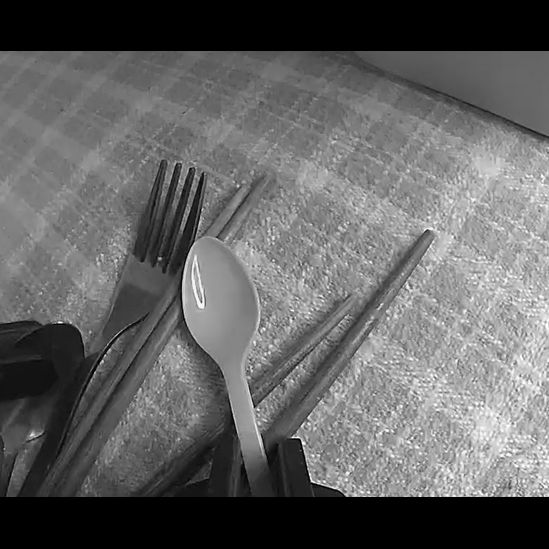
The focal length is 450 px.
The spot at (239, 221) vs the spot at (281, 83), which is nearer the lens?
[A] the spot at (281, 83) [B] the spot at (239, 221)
[B]
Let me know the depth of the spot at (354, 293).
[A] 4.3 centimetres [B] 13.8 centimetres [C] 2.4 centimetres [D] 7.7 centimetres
[B]
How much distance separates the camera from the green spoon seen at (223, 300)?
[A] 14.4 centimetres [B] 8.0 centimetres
[A]
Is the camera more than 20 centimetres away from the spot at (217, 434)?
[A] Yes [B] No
[B]
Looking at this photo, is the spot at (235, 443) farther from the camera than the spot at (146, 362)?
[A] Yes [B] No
[B]
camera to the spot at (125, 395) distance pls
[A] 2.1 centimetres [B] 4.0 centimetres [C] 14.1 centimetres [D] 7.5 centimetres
[C]
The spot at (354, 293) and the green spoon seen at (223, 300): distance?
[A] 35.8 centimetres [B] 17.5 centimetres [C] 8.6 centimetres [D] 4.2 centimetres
[D]
